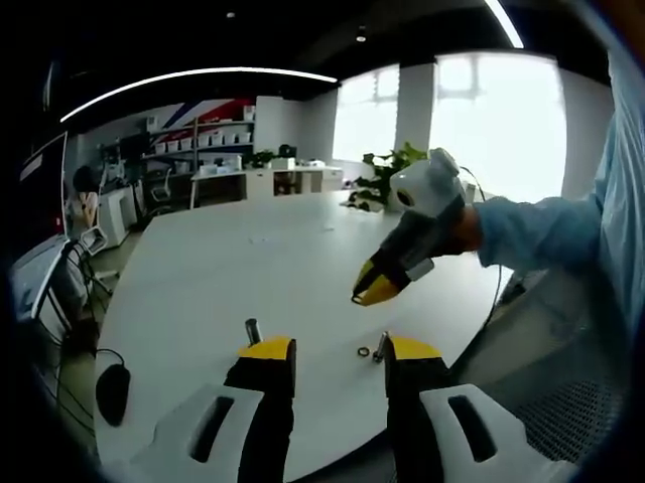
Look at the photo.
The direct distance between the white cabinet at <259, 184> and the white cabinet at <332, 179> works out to 46.6 inches.
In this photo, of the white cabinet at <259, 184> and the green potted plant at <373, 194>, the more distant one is the white cabinet.
